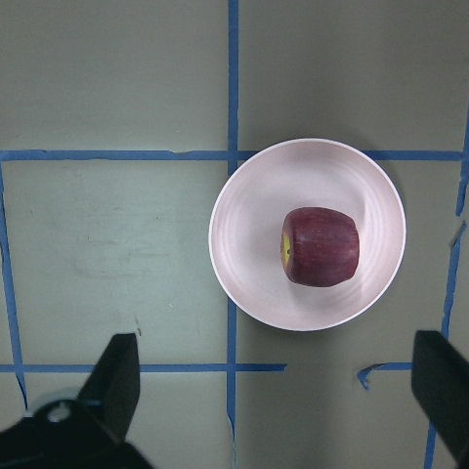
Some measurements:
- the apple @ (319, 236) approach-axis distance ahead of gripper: 9.7 in
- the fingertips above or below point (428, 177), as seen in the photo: below
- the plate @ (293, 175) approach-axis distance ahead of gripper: 12.6 in
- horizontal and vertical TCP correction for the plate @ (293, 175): right: 1.3 in and up: 1.3 in
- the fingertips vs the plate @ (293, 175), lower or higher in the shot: lower
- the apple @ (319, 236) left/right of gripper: right
